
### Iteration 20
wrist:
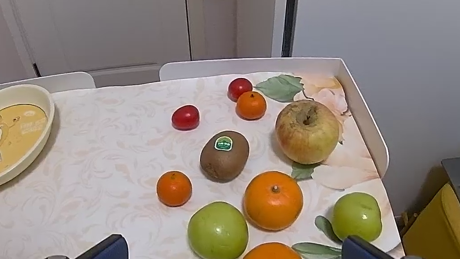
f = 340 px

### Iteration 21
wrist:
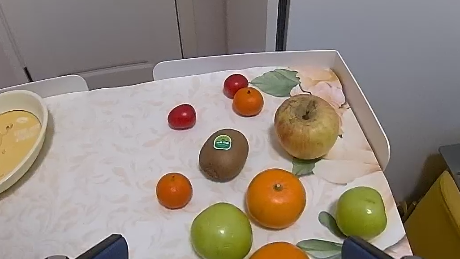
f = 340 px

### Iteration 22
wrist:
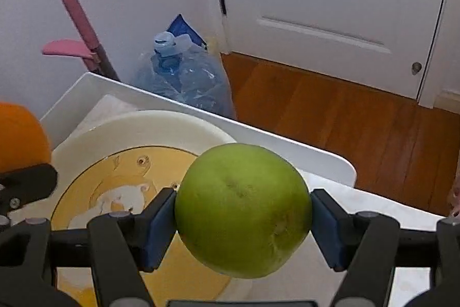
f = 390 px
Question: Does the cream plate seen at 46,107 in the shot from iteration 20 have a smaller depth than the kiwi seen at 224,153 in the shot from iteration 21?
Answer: no

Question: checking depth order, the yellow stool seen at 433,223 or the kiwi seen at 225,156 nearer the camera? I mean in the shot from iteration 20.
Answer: kiwi

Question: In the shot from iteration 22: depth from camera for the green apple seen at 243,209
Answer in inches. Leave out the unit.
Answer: 4.5

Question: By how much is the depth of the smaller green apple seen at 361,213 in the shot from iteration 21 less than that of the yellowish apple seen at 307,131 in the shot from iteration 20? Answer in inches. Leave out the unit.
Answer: 2.4

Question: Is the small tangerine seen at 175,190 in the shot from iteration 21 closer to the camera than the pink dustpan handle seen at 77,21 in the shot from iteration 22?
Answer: yes

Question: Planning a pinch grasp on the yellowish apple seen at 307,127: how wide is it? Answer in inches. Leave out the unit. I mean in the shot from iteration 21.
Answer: 2.9

